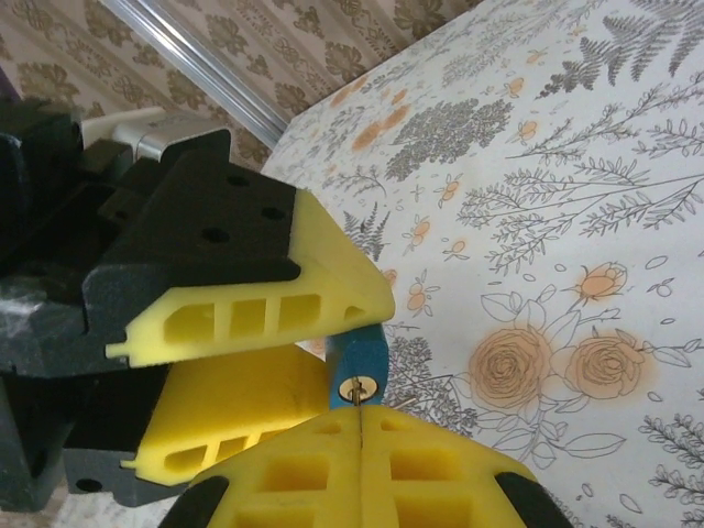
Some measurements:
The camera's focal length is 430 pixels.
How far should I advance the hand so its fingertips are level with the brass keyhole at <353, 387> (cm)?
approx. 1.9 centimetres
